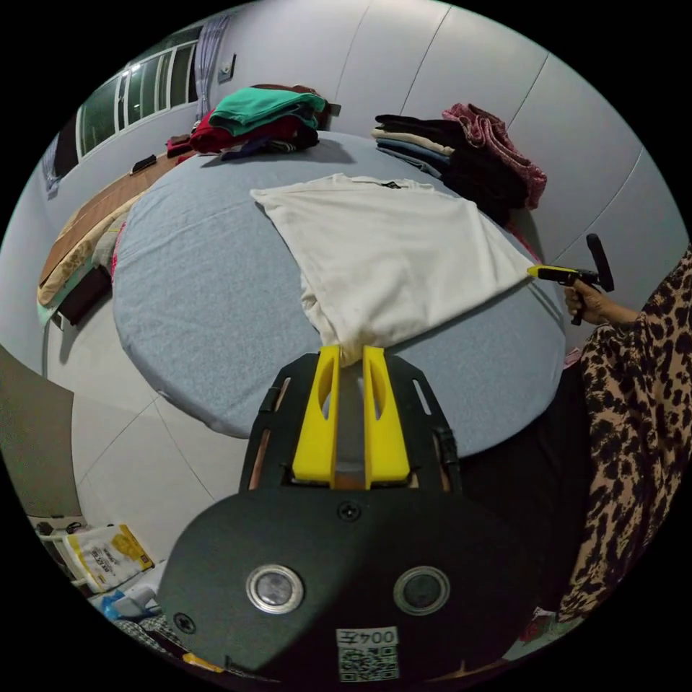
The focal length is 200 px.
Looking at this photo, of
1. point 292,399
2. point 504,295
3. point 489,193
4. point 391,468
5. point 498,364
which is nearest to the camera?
point 391,468

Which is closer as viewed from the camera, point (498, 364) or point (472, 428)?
point (472, 428)

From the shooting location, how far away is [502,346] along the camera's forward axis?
0.238m

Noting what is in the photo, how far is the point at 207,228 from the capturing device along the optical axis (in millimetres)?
224

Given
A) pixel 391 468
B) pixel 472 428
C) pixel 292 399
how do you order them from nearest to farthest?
pixel 391 468, pixel 292 399, pixel 472 428

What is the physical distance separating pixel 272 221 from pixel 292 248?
0.079m

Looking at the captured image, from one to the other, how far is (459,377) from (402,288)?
0.381ft

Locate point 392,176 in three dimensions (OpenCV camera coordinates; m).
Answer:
(0.123, -0.461, 0.435)

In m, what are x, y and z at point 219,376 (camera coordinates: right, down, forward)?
(-0.107, 0.025, 0.152)

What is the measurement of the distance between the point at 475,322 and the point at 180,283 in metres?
0.370

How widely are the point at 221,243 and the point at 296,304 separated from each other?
0.144m

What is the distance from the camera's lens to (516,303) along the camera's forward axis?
0.297 meters

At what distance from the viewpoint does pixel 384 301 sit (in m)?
0.204

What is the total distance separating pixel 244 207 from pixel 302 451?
0.350 metres

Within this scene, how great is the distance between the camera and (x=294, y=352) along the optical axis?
175 millimetres

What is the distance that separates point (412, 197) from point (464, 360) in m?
0.378

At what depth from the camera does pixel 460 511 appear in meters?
0.041

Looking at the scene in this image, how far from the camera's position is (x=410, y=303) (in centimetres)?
21.3

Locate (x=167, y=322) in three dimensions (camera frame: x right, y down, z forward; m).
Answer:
(-0.180, -0.026, 0.159)

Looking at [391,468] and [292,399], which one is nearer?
[391,468]

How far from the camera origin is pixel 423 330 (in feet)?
0.677

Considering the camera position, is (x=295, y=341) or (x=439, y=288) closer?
(x=295, y=341)

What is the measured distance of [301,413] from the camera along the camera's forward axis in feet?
0.261
